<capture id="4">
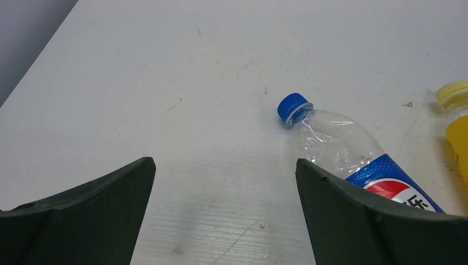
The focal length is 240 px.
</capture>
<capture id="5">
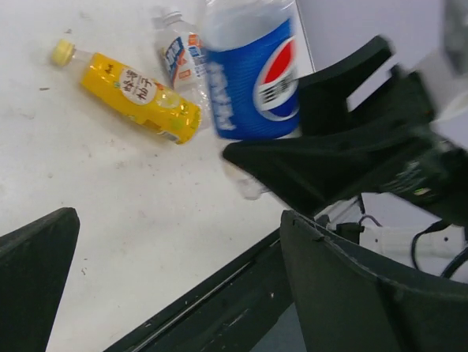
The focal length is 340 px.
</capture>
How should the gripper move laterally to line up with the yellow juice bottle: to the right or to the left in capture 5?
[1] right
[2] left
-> [2]
